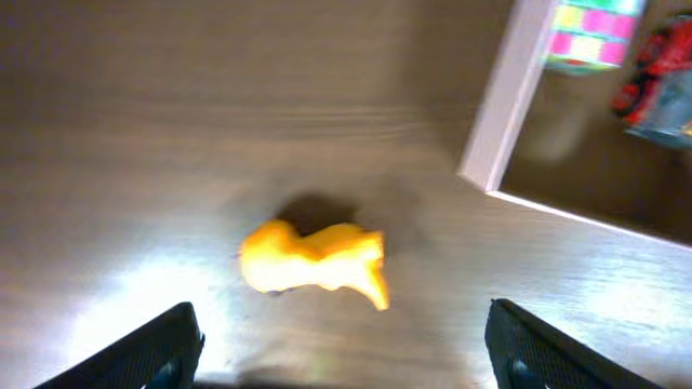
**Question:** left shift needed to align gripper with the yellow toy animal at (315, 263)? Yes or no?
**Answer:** yes

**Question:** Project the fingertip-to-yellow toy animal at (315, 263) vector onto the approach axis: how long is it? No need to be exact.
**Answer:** 19 cm

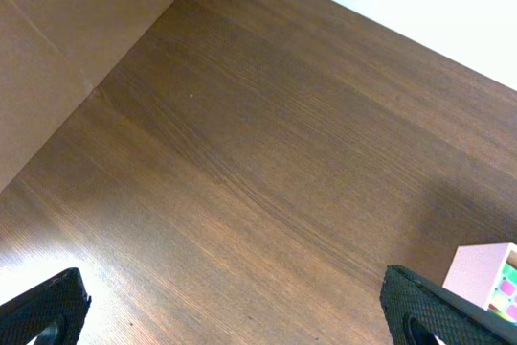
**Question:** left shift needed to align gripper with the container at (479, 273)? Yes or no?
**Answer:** no

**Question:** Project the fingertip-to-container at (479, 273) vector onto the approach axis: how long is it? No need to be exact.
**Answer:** 22 cm

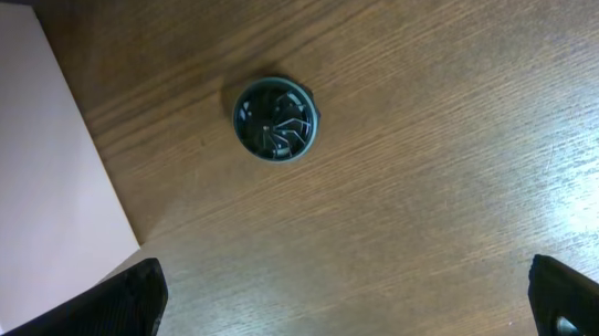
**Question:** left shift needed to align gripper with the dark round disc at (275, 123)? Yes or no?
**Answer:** yes

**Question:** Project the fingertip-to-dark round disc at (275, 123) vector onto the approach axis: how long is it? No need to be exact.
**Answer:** 13 cm

